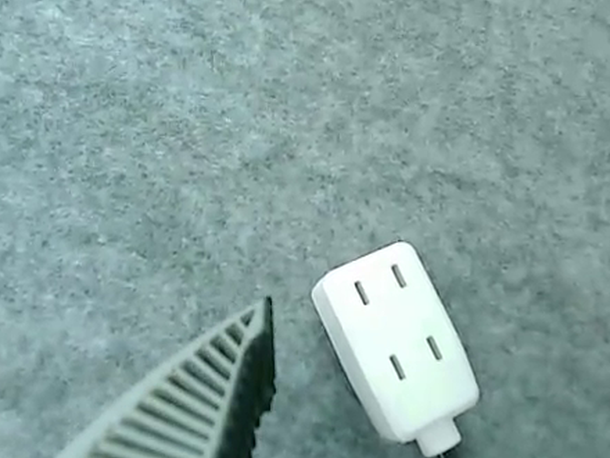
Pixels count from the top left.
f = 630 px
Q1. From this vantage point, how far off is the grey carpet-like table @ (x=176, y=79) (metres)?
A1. about 0.163 m

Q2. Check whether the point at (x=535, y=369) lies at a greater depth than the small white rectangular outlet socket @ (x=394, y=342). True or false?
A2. true

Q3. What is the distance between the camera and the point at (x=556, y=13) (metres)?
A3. about 0.194 m

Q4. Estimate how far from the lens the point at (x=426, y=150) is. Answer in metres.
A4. about 0.170 m

